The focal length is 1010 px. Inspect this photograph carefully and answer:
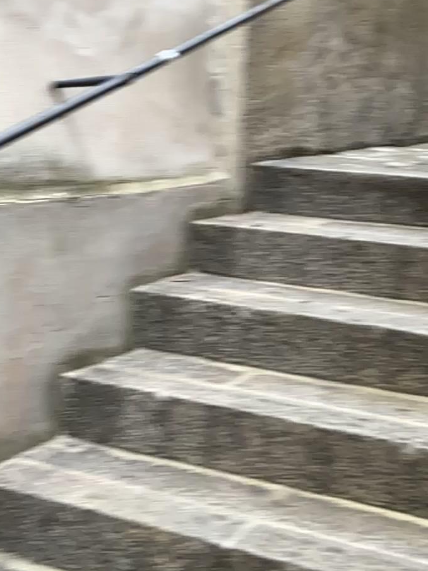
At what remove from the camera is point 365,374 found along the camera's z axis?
7.93 ft

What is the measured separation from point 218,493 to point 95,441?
0.39 meters

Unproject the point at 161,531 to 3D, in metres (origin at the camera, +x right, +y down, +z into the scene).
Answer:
(-0.10, 0.49, 2.07)

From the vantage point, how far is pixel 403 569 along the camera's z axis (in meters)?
1.91

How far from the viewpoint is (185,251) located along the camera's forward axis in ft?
9.74

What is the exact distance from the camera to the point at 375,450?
7.00ft

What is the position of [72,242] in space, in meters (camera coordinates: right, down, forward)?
(-0.37, -0.11, 2.61)

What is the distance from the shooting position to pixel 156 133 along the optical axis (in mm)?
2968

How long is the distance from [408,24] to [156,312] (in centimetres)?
242

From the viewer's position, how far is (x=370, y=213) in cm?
294

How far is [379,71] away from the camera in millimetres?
4254

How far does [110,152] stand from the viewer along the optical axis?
2.76 meters

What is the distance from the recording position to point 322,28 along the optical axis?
3.72 metres

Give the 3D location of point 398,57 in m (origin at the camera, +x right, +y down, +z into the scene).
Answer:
(0.83, -1.02, 4.43)
